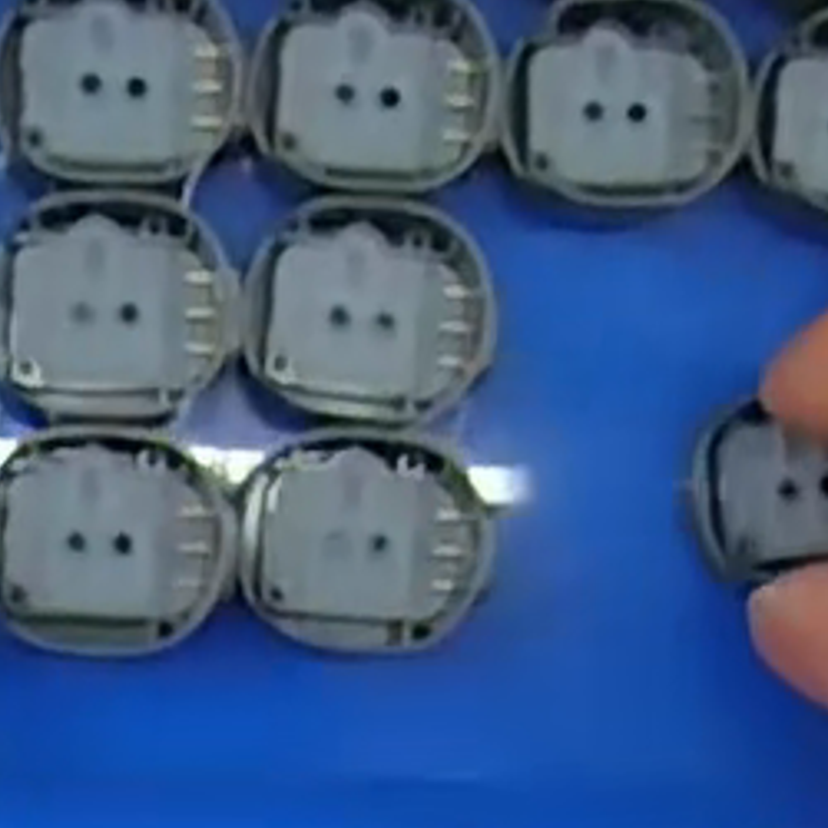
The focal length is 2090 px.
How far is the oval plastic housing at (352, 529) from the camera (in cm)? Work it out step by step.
Endpoints: (239, 542), (493, 542)
Actual span: about 2.9 cm
Apparent span = 493 - 239 = 254 px
Depth = focal length * actual span / apparent span = 2090 * 2.9 / 254 = 23.9 cm
